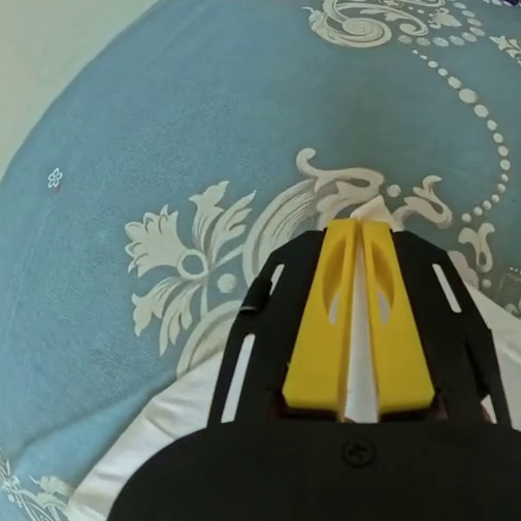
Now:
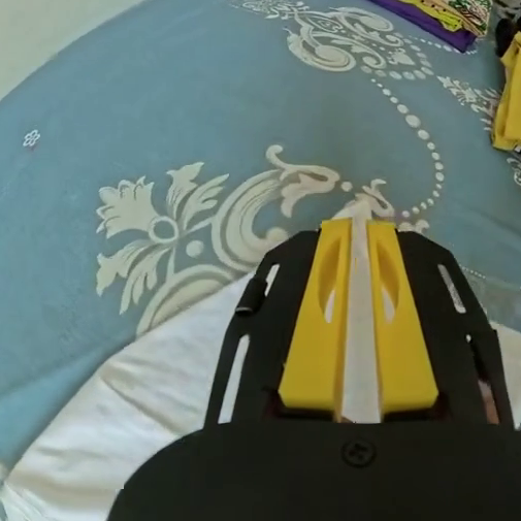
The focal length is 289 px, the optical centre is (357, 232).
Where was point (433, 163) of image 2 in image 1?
[496, 148]
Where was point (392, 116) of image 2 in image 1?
[442, 93]
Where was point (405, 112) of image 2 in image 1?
[458, 86]
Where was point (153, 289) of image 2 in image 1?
[188, 328]
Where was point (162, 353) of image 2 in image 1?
[201, 393]
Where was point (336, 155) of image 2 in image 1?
[379, 152]
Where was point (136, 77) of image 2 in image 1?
[150, 94]
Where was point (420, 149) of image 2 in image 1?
[479, 130]
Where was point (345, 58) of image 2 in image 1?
[378, 29]
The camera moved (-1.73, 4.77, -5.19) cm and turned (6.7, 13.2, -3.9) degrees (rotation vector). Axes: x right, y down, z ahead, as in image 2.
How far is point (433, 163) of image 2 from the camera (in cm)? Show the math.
Same point in image 1: (496, 148)
Lens distortion: too large to triangulate
Depth by eye ≈ 41.3 cm
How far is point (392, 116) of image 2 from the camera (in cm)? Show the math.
Same point in image 1: (442, 93)
Lens distortion: too large to triangulate
Depth by eye ≈ 43.1 cm
